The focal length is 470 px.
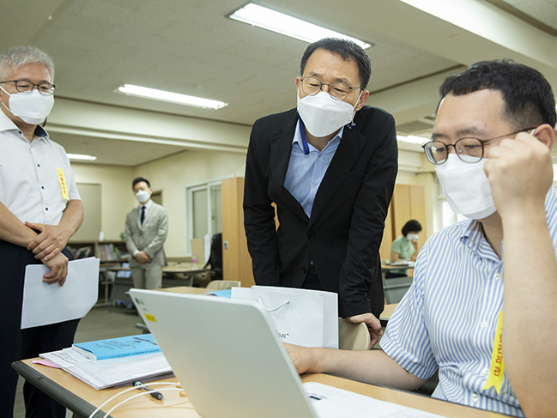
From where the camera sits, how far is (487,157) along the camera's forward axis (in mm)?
947

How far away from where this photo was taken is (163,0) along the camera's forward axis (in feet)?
13.3

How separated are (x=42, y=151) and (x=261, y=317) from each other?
177 centimetres

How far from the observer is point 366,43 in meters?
5.13

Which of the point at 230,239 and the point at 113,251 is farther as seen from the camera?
the point at 113,251

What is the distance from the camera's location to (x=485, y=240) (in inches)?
40.8

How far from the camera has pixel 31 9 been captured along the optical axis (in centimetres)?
362

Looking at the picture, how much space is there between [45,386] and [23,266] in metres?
0.88

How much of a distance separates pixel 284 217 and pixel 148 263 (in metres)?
5.38

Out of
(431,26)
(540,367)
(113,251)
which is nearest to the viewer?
(540,367)

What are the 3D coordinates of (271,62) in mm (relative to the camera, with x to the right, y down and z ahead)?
(-81, -1740, 5540)

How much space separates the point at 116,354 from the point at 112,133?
21.7 ft

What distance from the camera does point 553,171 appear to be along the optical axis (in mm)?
777

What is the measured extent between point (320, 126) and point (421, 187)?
924cm

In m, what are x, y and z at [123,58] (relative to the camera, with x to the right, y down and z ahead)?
(-1.78, -1.72, 5.37)

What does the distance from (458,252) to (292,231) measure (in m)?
0.75

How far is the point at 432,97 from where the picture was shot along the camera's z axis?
6.18m

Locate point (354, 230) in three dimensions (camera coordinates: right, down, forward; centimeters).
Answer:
(27, 8, 165)

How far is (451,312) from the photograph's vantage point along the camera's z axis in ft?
3.38

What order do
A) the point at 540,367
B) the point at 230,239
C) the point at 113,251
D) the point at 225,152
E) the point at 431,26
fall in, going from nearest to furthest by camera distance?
1. the point at 540,367
2. the point at 431,26
3. the point at 230,239
4. the point at 225,152
5. the point at 113,251

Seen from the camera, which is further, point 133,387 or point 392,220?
point 392,220

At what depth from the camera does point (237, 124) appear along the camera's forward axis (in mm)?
8353

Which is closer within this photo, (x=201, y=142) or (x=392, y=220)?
(x=201, y=142)
